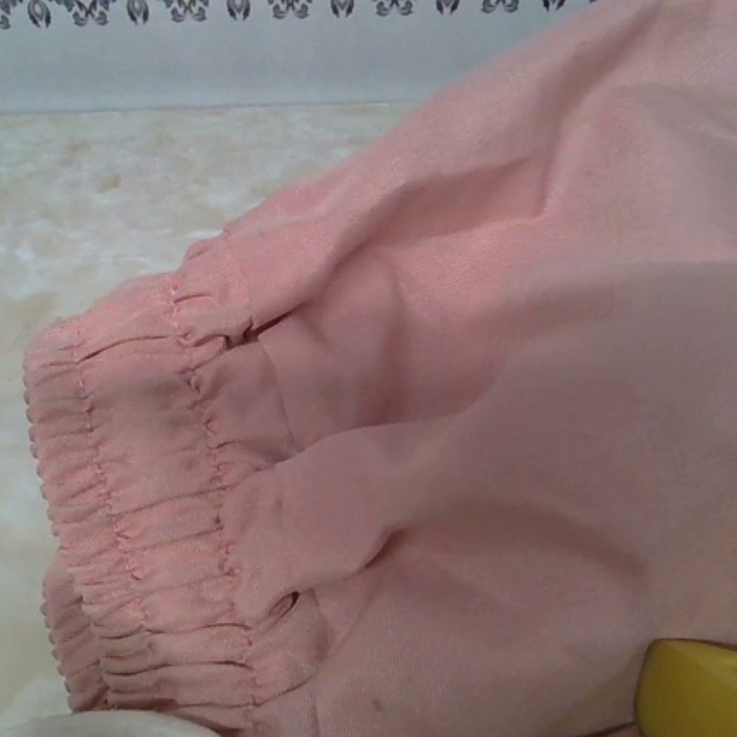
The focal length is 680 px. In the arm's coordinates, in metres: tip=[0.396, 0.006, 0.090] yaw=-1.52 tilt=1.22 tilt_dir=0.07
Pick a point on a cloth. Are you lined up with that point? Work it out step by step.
Cloth: pixel (487, 415)
Going straight down, the gripper lands at: (312, 692)
Error right in the picture ≈ 0.028 m
Error up in the picture ≈ 0.033 m
Picture right, in the arm's axes = (cos(yaw), sin(yaw)) = (cos(-1.52), sin(-1.52)) = (0.051, -0.999)
Picture up, in the arm's axes = (-sin(yaw), cos(yaw)) = (0.999, 0.051)
Move = error right × picture right + error up × picture up = 0.028 × (0.051, -0.999) + 0.033 × (0.999, 0.051) = (0.034, -0.026) m
Goal = tip + move = (0.396, 0.006) + (0.034, -0.026) = (0.430, -0.020) m
Length of the move = √(0.034² + (-0.026)²) = 0.043 m
Lined up (within 0.02 m)? 0.043 ≥ 0.02, so no
